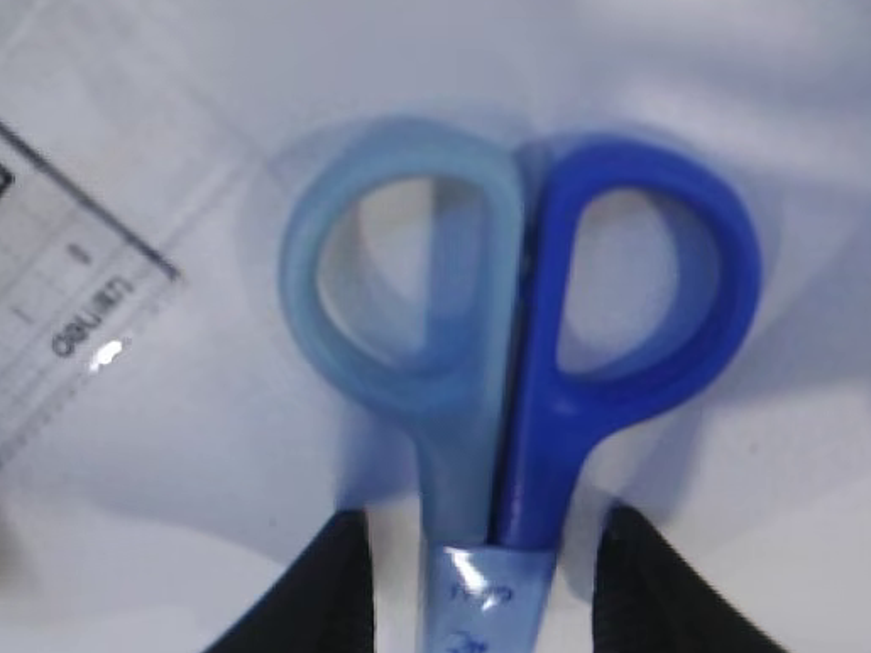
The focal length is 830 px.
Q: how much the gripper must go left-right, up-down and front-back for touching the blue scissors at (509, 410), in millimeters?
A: I'd say 4 millimeters to the right, 25 millimeters up and 9 millimeters back.
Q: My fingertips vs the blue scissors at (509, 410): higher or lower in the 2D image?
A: The fingertips are lower in the 2D image.
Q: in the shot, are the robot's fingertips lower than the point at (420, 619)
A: No.
